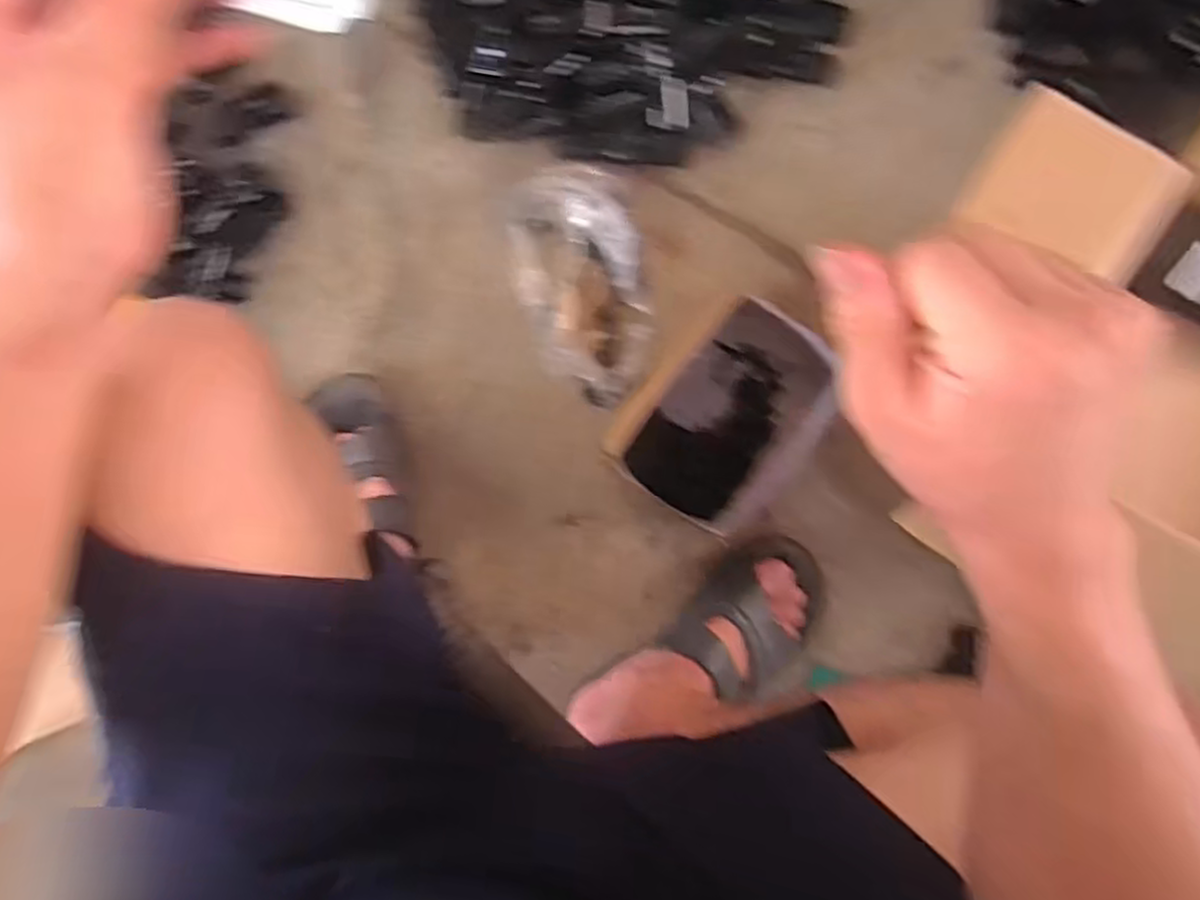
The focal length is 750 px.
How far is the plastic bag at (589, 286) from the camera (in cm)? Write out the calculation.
Endpoints: (565, 164), (601, 407)
True size ~ 24.0 cm
Apparent size = sqrt((601 - 565)**2 + (407 - 164)**2) = 246 px
Depth = focal length * true size / apparent size = 750 * 24.0 / 246 = 73.2 cm
